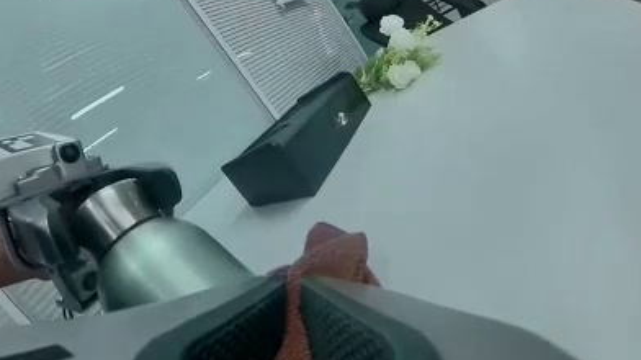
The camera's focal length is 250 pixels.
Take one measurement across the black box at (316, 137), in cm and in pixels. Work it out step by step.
Real size ~ 26.3 cm
Opposite edges: (247, 200), (364, 95)
Apparent size = sqrt((364 - 247)**2 + (200 - 95)**2) = 157 px
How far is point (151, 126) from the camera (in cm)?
75.7
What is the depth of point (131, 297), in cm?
9.6
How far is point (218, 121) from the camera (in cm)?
91.9
